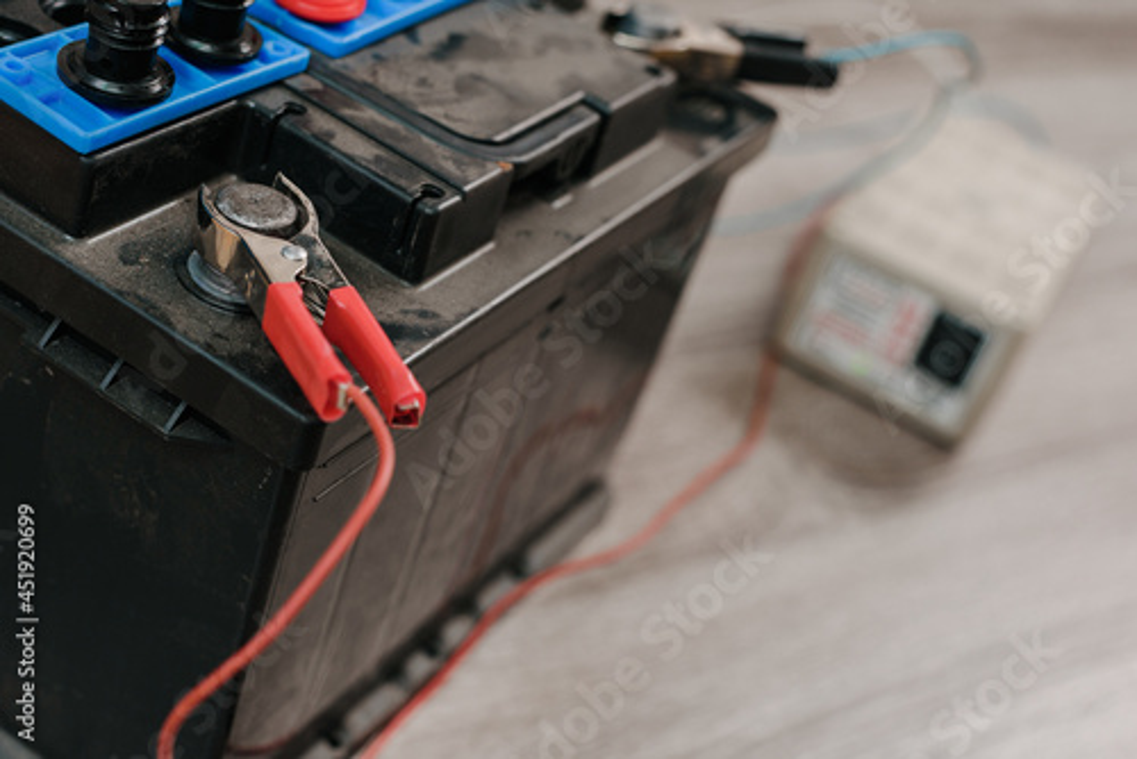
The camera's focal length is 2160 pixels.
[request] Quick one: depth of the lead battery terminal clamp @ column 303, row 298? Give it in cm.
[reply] 51.7
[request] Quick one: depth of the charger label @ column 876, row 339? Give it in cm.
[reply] 77.0
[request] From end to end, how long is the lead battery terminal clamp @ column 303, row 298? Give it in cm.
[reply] 7.3
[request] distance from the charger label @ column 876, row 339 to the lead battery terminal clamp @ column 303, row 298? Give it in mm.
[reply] 307
